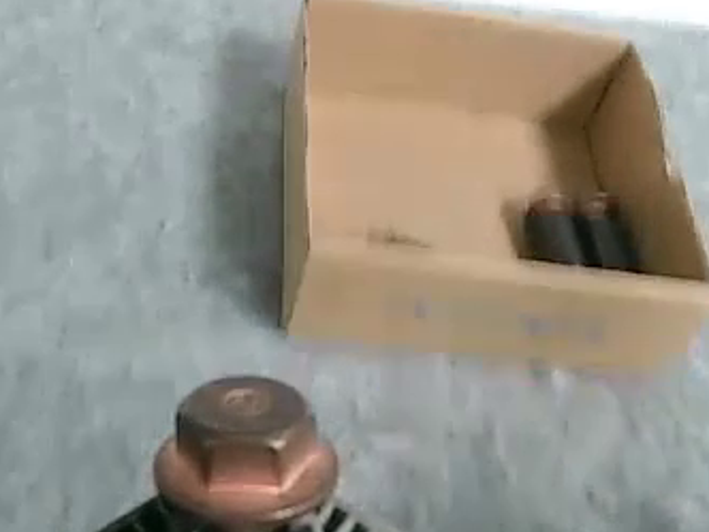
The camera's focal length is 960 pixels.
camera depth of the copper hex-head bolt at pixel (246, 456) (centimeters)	10.6
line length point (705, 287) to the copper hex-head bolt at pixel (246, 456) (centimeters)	28.4
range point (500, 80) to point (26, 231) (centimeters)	22.7
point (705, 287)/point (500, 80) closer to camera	point (705, 287)
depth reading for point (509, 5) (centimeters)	54.8
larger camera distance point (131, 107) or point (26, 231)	point (131, 107)
